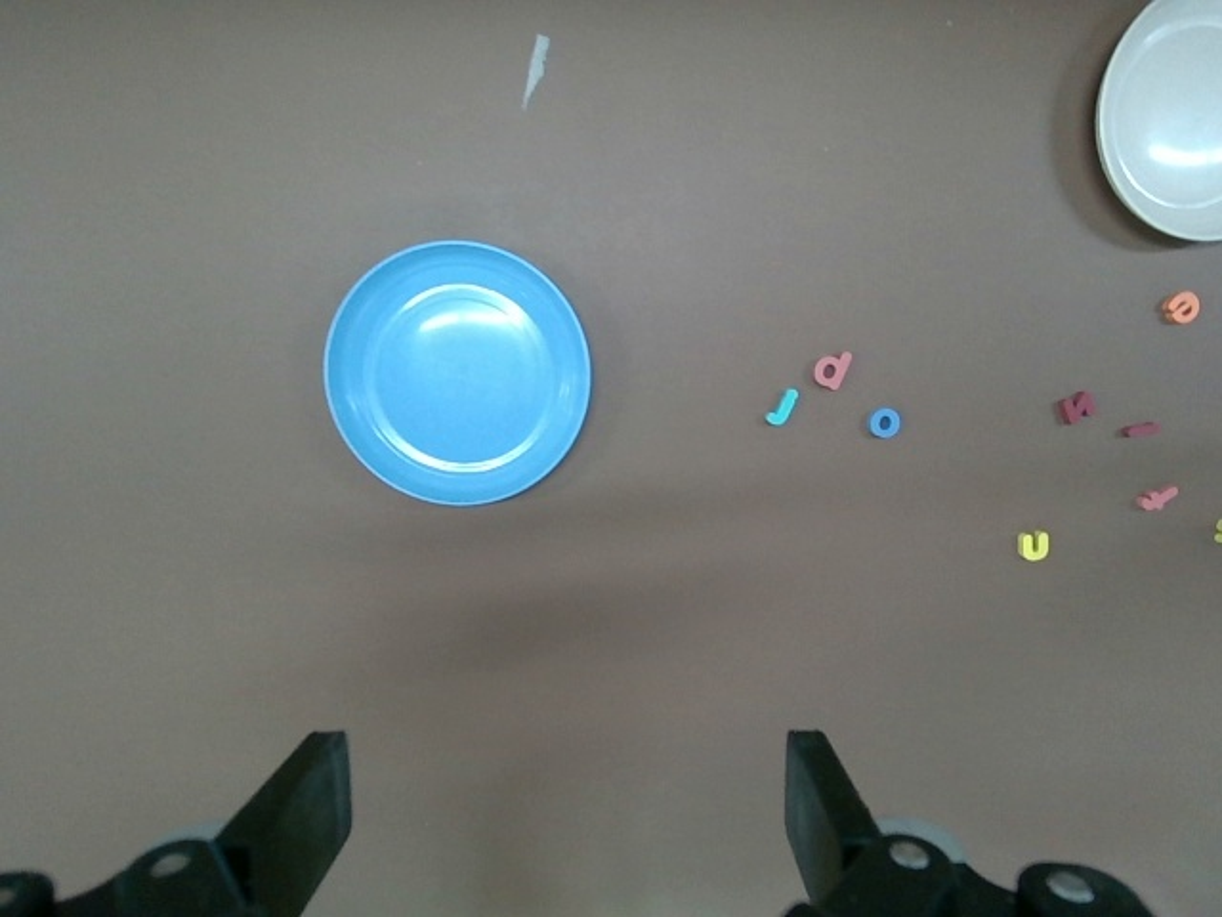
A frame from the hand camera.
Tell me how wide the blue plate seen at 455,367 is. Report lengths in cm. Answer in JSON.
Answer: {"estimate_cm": 19.6}
